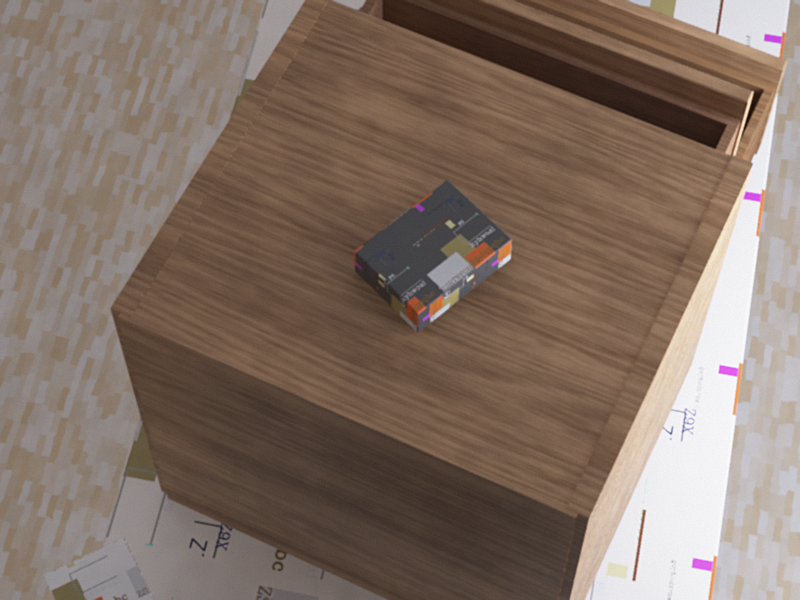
how wide the box at (x=432, y=255) is?
=> ~0.10m
